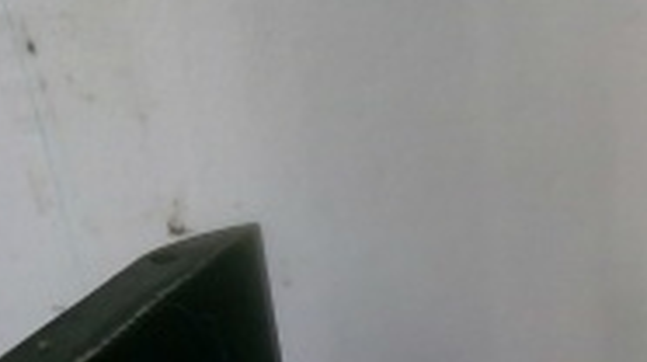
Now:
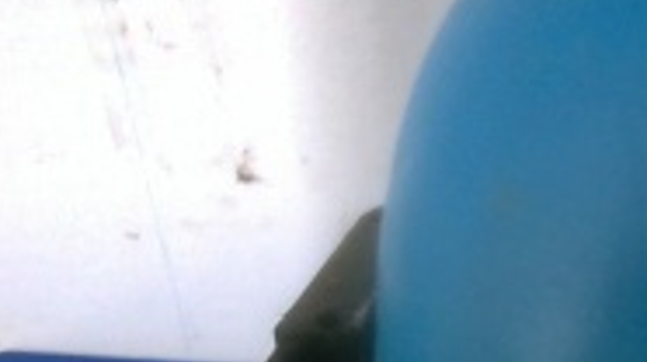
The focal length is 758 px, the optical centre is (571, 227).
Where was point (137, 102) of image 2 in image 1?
[60, 161]
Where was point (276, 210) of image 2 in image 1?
hidden
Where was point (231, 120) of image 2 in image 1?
[159, 169]
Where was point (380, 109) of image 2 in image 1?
[314, 141]
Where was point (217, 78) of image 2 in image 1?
[142, 126]
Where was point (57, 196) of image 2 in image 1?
out of view
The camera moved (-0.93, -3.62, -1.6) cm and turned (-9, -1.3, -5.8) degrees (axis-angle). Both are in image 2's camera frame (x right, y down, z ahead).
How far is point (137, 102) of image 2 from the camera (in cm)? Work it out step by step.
Match in image 1: (60, 161)
Lens distortion: small
Corrected for the turn = (60, 161) rotated by (9, 1.3, 5.8) degrees = (84, -12)
Parallax in y = -12 - 102 = -114 px
Pixels from centre = -12 - 227 = -239 px
Depth = (focal length · move down - pixels from centre · move ahead) / parallax = (758 · (-3.62) - (-239) · (-1.6)) / (-114) = (-2743.96 - 382.4) / (-114) = -3126.36 / (-114) = 27.4 cm
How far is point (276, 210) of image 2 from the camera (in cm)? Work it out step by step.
Match in image 1: hidden, so can't triangulate
Depth ≈ 28.8 cm
